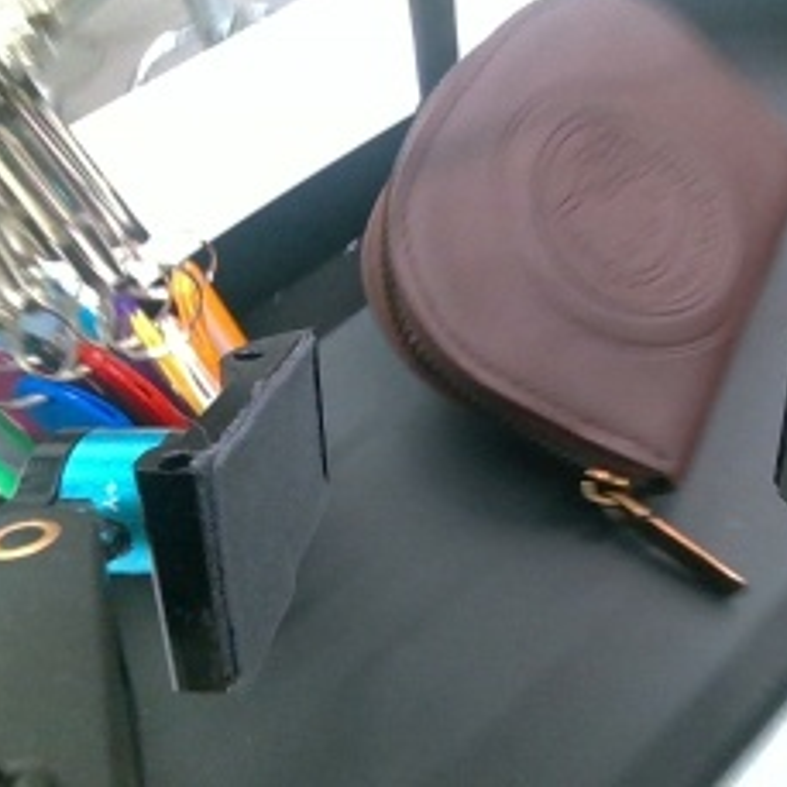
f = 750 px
Question: Can you tell whether the brown pouch near (592, 221) is broader than 1.5 inches?
Answer: yes

Question: Along the viewing direction, how far away is the brown pouch near (592, 221)? Measure in inches.
Answer: about 6.1 inches

